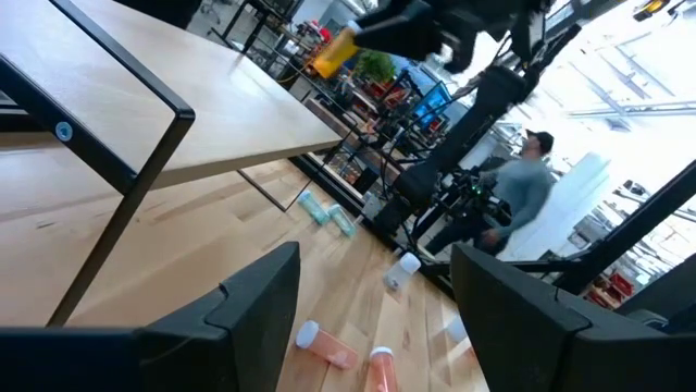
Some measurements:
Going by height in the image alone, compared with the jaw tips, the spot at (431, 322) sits lower.
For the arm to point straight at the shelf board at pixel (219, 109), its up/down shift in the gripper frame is 0.029 m up.
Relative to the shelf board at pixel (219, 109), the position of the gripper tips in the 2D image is lower.
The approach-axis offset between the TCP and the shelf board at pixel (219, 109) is 0.167 m.
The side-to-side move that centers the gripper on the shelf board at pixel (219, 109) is 0.107 m left.
